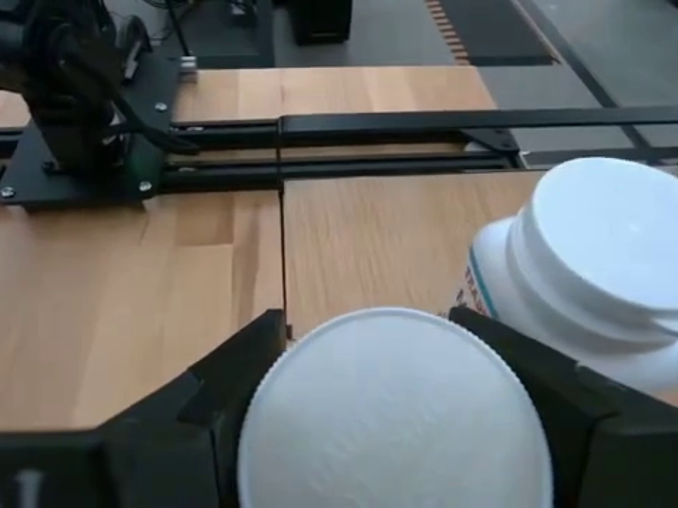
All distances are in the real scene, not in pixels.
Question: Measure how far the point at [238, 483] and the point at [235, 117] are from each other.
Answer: 43.6 cm

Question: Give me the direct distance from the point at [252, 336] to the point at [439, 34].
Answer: 230.4 cm

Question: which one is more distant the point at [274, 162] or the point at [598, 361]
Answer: The point at [274, 162]

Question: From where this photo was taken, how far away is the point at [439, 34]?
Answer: 209.4 cm

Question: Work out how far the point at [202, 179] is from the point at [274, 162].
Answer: 6.3 cm

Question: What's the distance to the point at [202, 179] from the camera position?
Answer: 38.9 cm

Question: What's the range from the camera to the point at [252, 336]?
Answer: 8.6 cm

